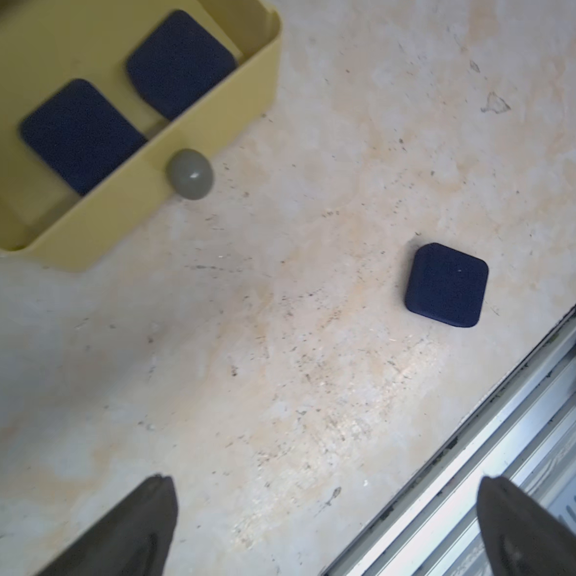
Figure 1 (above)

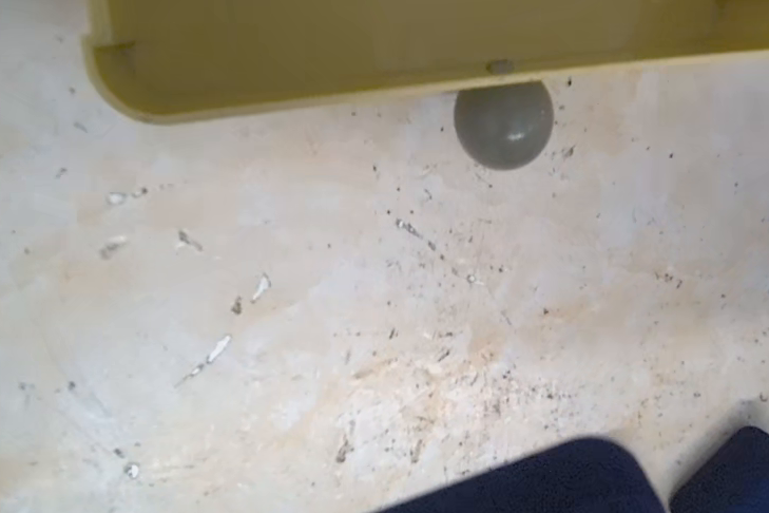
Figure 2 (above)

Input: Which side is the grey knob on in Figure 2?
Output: right
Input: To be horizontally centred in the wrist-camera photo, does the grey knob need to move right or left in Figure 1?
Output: right
